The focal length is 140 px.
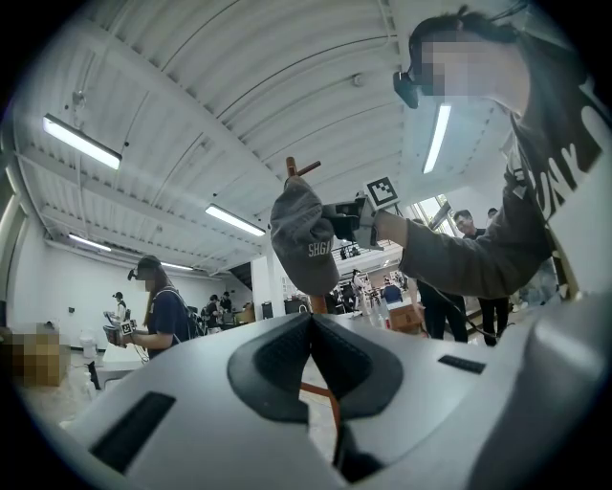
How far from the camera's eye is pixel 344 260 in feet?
16.127

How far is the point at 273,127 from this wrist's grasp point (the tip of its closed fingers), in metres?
1.761

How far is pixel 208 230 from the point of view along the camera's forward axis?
2.735 metres

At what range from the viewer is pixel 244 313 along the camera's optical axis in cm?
369.3

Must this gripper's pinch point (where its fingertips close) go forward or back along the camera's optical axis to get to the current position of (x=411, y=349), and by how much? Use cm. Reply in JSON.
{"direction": "back", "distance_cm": 6.4}

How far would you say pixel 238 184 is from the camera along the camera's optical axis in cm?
186.7

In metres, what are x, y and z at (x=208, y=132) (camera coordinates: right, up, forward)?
(-0.896, 1.018, 0.964)

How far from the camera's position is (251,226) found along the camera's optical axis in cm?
235.9

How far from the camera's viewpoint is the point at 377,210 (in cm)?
27.1

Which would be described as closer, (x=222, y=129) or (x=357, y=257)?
(x=222, y=129)

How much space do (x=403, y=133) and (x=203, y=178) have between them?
274.1cm

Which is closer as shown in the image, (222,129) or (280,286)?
(222,129)

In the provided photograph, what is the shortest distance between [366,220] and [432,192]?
373.4 centimetres

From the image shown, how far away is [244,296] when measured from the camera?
15.079 feet

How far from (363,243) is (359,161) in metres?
2.077

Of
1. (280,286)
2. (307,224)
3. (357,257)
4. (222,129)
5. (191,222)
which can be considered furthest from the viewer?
(357,257)

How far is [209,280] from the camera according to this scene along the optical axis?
15.062ft

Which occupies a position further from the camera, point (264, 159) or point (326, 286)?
point (264, 159)

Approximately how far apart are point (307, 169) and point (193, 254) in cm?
461.2

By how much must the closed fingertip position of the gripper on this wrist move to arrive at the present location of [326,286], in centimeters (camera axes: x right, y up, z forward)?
(3.1, -3.3, 17.7)

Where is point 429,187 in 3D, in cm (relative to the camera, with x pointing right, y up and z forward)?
(275.7, 128.9, 255.2)

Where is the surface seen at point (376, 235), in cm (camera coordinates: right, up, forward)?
(14.9, 1.8, 29.4)

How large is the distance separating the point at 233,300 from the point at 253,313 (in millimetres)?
1443

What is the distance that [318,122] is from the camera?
1.277m

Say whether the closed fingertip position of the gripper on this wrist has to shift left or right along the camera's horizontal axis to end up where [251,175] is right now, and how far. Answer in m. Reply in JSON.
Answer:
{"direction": "left", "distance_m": 0.767}

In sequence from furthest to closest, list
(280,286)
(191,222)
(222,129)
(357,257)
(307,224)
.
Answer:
(357,257)
(280,286)
(191,222)
(222,129)
(307,224)

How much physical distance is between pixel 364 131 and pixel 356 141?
162 mm
